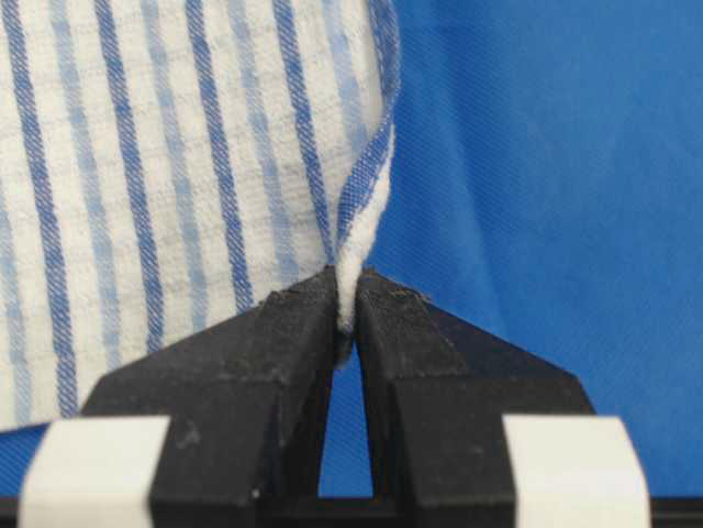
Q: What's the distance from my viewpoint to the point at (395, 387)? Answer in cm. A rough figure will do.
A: about 9 cm
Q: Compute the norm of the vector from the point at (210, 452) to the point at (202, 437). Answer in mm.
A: about 3 mm
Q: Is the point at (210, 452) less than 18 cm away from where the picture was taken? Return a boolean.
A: true
